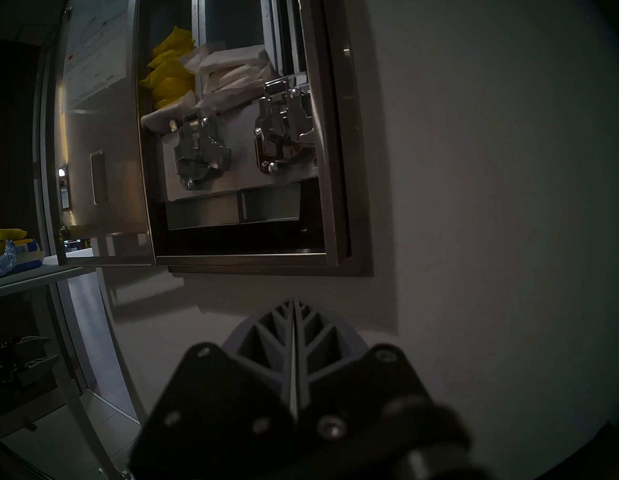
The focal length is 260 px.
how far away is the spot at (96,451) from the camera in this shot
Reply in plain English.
27.4 inches.
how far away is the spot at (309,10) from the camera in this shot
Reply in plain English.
8.8 inches.
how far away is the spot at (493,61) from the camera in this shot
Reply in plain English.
8.7 inches.
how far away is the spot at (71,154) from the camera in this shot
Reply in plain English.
15.8 inches.
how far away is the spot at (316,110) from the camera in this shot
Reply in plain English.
9.4 inches.
